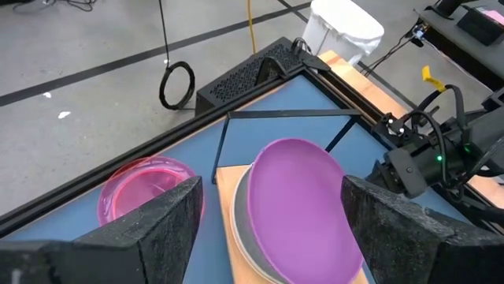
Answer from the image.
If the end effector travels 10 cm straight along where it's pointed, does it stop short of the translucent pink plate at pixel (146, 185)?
yep
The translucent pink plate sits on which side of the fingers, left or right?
left
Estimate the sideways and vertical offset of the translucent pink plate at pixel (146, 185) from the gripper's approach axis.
19.1 cm to the left, then 15.3 cm down
